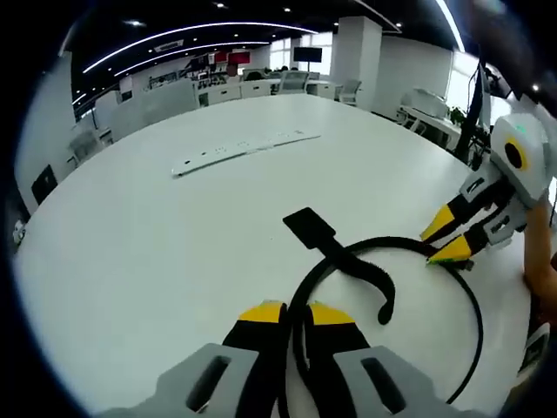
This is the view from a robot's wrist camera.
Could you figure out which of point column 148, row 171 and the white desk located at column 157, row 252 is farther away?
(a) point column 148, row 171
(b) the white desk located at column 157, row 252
a
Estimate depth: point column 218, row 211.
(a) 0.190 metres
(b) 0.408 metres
a
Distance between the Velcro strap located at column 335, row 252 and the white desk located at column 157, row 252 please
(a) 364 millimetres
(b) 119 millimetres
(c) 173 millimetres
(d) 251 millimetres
c
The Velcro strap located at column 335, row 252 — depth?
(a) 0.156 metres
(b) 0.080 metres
a
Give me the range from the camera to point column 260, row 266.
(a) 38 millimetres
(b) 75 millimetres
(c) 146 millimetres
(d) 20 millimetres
c
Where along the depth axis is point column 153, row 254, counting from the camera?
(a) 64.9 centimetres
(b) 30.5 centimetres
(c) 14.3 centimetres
c
